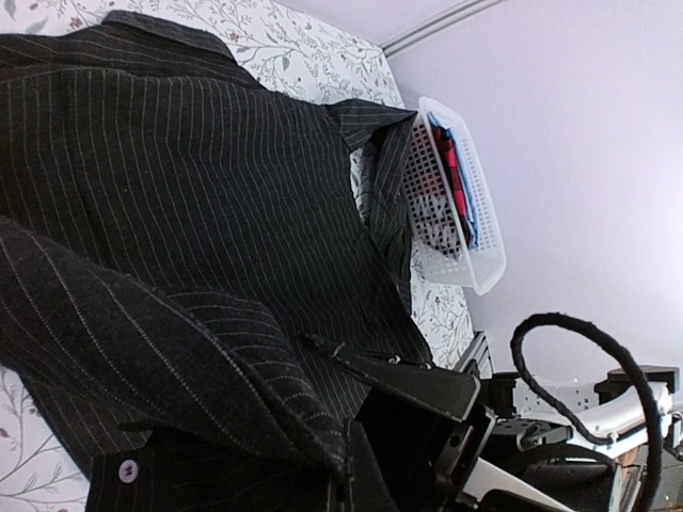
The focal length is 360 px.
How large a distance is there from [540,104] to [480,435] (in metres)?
0.731

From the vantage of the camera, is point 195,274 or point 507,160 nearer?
point 195,274

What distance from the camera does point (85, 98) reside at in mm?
215

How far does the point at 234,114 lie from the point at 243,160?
54 mm

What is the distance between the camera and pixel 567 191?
0.652 metres

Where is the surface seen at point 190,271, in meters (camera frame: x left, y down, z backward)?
(0.127, 0.017, -0.296)

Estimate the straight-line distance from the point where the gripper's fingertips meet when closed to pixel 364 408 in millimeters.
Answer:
97

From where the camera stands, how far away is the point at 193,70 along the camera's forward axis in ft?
1.078

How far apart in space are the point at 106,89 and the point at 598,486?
41.1 centimetres

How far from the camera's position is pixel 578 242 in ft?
2.156

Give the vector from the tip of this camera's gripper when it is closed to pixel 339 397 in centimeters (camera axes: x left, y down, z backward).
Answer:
(-0.2, 11.3, -29.5)

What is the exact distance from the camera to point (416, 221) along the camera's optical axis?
0.615m

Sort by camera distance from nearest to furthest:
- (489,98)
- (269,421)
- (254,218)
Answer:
(269,421), (254,218), (489,98)

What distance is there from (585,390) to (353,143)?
478 mm

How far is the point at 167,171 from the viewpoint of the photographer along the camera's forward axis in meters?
0.291

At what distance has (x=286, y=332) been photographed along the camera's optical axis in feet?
1.172

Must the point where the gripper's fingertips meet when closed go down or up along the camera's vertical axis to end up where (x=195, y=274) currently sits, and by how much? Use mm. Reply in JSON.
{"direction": "up", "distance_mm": 32}

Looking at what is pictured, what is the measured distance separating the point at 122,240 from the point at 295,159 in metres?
0.234

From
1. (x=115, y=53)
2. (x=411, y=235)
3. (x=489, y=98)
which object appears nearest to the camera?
(x=115, y=53)

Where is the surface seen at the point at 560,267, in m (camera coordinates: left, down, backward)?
(-0.485, 0.035, -0.691)

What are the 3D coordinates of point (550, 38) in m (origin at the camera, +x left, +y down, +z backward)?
(-0.449, -0.449, -0.589)

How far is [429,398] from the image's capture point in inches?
5.37

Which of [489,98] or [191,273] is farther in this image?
[489,98]

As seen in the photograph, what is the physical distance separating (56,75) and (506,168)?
30.81 inches

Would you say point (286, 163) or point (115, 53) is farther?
point (286, 163)

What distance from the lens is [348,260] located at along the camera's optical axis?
472 millimetres

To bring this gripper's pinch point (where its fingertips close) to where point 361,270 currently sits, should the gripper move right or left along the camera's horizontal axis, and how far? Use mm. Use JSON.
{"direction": "right", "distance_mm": 31}
